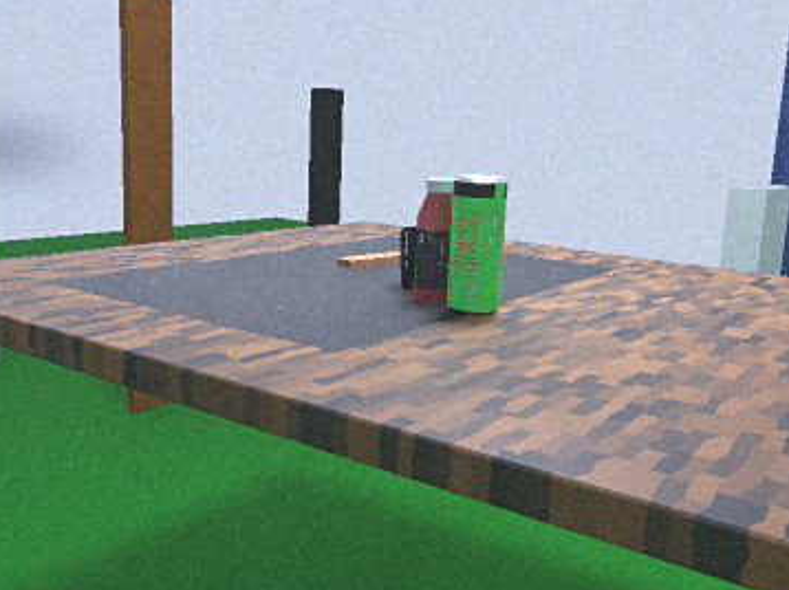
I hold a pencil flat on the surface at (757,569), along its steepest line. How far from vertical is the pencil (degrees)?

0 deg

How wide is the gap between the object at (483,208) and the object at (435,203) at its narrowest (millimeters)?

9 mm

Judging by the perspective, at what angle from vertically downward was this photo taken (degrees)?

79 deg

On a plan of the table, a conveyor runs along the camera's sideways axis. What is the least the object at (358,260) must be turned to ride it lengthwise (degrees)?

46 deg

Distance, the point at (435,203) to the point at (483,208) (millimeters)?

72 mm

